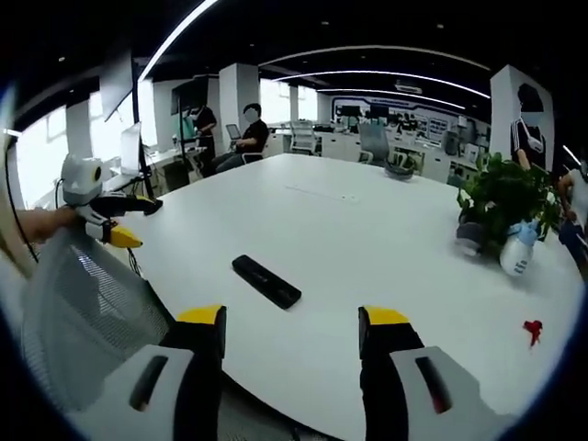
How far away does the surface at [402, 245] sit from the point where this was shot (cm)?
around 40.8 cm
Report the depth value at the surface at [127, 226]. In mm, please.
around 514 mm
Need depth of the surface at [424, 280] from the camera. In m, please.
around 0.308 m
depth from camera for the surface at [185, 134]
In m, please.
around 1.639 m
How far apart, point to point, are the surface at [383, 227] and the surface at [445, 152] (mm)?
around 2458 mm
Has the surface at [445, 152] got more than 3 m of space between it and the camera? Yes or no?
no
